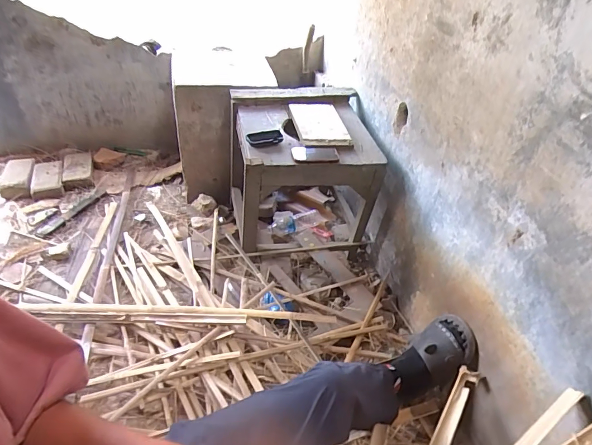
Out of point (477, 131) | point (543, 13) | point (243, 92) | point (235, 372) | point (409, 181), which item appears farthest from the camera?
point (243, 92)

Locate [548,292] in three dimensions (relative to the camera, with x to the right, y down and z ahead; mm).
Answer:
(471, 131, 720)

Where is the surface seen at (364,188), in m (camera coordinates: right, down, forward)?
(0.210, -0.105, 1.175)

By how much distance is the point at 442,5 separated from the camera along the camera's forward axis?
934 mm

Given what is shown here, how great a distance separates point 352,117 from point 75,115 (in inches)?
45.28

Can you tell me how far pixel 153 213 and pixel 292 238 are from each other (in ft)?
1.666

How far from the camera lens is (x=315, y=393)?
579mm

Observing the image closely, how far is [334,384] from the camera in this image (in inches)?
23.43

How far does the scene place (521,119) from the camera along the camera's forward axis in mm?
734

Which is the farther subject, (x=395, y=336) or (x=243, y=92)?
(x=243, y=92)

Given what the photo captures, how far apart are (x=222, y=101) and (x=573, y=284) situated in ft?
3.613

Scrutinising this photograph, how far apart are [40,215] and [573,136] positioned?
1576mm

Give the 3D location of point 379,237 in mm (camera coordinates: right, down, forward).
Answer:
(293, 54, 1350)

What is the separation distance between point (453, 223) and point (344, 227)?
58.3 cm

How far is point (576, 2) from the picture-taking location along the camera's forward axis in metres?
0.616

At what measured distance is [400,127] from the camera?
3.769ft

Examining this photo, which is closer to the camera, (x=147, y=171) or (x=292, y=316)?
(x=292, y=316)

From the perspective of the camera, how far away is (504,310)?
32.64 inches

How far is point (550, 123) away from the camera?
0.681 metres

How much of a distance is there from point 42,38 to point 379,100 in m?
1.244

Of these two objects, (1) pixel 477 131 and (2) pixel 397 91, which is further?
(2) pixel 397 91

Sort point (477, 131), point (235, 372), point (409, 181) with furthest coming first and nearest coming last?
point (409, 181) → point (235, 372) → point (477, 131)

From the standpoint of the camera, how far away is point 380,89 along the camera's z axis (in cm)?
124.7
